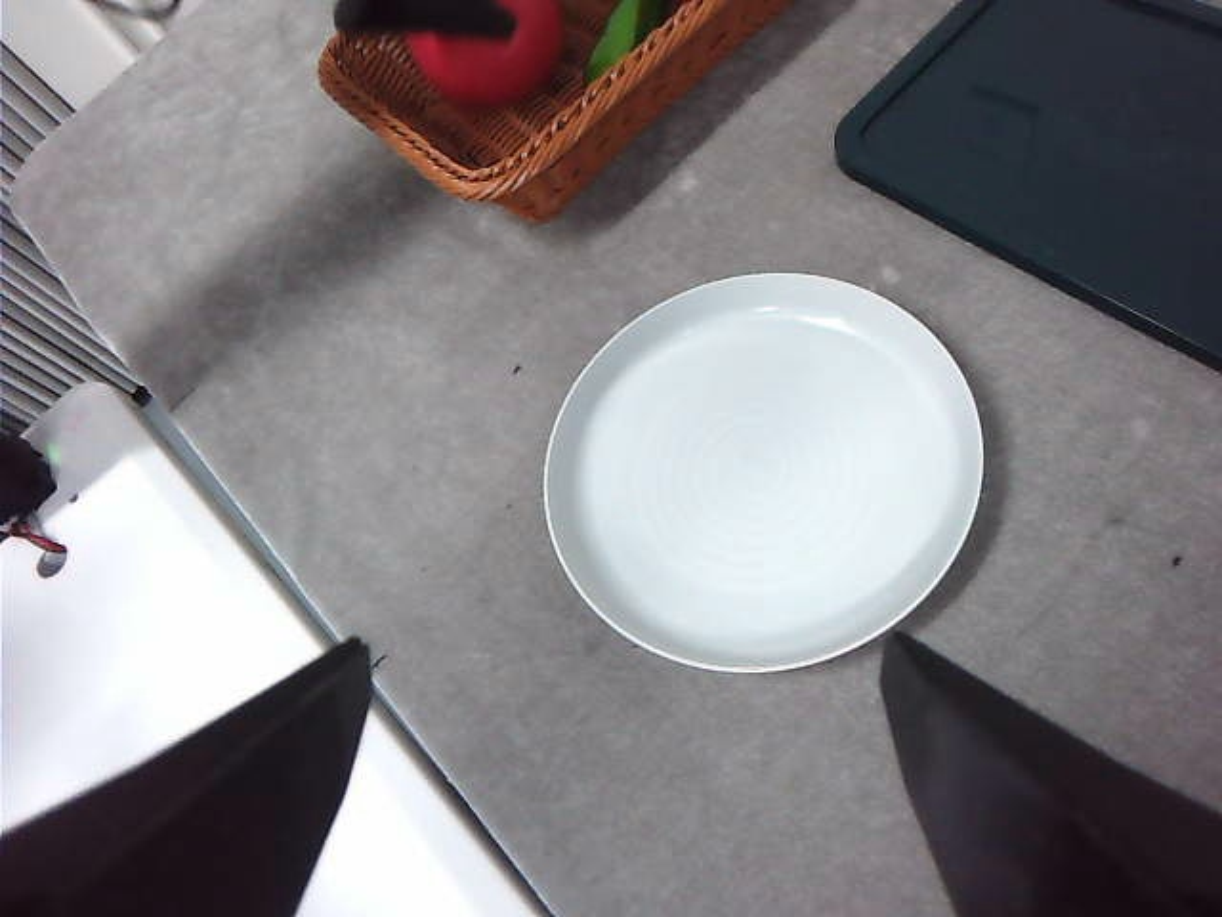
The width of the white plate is 7 in.
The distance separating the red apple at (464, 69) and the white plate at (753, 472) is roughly 11 in.
